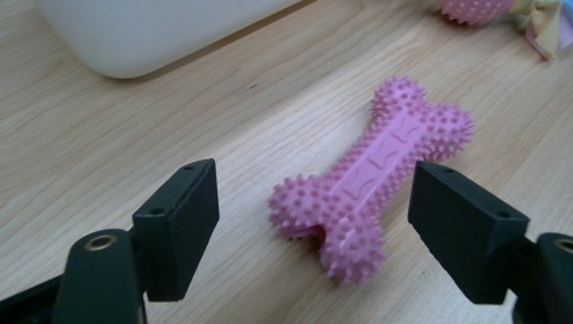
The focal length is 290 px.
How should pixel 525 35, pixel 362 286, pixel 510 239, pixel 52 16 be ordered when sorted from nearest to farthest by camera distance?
pixel 510 239, pixel 362 286, pixel 52 16, pixel 525 35

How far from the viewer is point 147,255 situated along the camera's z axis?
0.221 ft

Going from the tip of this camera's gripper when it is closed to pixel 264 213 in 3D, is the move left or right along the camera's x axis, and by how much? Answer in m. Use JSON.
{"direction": "left", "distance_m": 0.022}

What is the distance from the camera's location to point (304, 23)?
0.239m

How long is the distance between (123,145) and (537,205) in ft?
0.789

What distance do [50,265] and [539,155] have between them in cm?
27.7

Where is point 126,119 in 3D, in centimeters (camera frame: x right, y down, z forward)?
(-10.3, -2.8, 18.8)

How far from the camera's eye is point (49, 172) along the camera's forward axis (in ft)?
0.551

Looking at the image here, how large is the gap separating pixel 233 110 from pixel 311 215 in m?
0.096

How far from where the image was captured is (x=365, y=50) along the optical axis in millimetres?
223

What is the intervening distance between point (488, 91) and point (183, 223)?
0.723 feet

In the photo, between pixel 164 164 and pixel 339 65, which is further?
pixel 339 65

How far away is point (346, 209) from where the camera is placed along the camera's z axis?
129 mm

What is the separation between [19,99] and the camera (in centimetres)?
19.4

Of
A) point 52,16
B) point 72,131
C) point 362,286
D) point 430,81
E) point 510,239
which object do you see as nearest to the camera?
point 510,239

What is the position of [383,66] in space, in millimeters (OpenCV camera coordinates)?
(70, -70, 214)

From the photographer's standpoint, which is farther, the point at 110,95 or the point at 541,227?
the point at 110,95

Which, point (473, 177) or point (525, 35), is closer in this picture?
point (473, 177)

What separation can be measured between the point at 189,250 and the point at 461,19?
25.7cm

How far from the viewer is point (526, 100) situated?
0.198 metres

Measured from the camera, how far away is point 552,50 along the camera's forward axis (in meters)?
0.210

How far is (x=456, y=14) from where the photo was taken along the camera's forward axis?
22.4 centimetres

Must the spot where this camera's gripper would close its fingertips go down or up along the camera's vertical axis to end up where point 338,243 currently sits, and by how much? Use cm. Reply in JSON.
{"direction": "down", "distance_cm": 2.7}

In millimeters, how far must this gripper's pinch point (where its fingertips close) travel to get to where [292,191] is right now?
26

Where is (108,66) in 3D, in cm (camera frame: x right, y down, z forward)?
(-11.4, -6.1, 18.6)

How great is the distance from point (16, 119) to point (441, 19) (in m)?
0.320

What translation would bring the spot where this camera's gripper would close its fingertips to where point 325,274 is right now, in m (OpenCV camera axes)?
(0.009, 0.047, 0.028)
